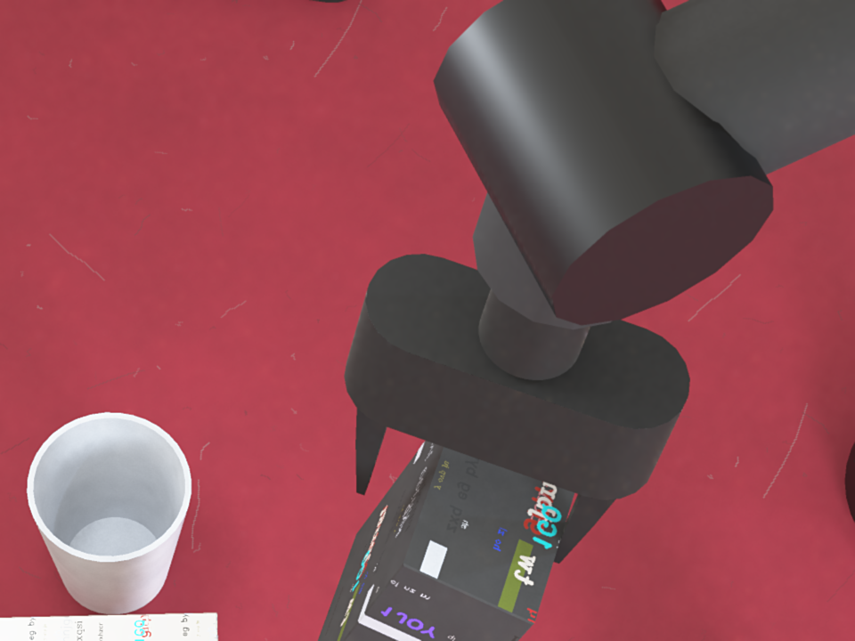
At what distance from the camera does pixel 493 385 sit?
112.5 cm

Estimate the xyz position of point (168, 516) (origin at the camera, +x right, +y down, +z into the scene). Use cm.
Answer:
(-13.8, 10.5, 149.6)

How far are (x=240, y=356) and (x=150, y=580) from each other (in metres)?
0.17

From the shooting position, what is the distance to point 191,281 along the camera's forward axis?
161.2 centimetres

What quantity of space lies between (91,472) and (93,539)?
2.10 inches

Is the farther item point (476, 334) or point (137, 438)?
point (137, 438)

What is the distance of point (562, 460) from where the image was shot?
1.15 m

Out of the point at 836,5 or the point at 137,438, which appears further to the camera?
the point at 137,438

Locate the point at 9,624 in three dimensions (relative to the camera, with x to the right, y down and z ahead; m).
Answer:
(-0.196, 0.142, 1.309)

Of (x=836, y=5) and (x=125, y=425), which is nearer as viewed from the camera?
(x=836, y=5)

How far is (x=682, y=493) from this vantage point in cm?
157.3

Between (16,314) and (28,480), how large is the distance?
18.4 cm

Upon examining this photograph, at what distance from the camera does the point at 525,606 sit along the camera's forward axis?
1.22m

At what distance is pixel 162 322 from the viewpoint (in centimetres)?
159.8

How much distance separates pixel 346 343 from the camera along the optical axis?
63.03 inches

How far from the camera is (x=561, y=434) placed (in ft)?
3.73

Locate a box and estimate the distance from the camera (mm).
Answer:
(450,555), 1215 mm

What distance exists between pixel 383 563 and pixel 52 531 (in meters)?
0.29
